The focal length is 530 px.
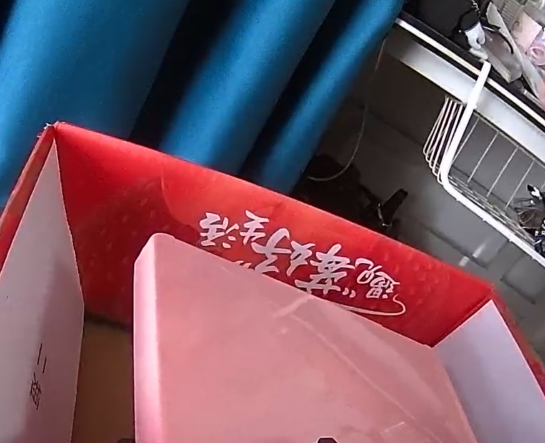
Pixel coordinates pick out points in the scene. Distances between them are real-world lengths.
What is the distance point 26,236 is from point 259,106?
20.6cm

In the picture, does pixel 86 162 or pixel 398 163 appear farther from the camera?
pixel 398 163

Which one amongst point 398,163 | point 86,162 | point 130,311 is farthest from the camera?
point 398,163

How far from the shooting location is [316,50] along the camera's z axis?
0.369 m

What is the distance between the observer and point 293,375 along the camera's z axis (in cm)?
17.2

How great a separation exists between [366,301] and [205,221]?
11.3cm

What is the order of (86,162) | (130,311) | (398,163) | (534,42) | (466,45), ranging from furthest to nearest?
1. (398,163)
2. (534,42)
3. (466,45)
4. (130,311)
5. (86,162)

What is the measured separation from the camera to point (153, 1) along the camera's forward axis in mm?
277

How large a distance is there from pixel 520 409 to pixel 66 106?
0.324 metres

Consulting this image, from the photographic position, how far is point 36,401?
17.4 cm

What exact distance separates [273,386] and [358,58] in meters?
0.271

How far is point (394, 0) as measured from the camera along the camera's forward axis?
34.3cm

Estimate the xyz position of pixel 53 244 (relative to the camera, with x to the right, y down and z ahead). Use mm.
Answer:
(-98, 8, 227)

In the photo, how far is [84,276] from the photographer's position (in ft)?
0.917

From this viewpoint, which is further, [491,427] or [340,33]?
[340,33]

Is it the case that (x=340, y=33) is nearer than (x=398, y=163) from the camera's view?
Yes

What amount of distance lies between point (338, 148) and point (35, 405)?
2.567 ft

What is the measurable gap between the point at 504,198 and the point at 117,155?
1.614 feet

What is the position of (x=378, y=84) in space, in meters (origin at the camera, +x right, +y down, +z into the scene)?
(0.175, -0.230, 0.858)

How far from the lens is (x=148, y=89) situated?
0.327m

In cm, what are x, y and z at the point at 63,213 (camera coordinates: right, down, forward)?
(-10.2, -0.6, 25.0)

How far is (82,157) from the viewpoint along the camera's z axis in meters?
0.242

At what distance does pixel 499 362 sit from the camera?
0.301 meters
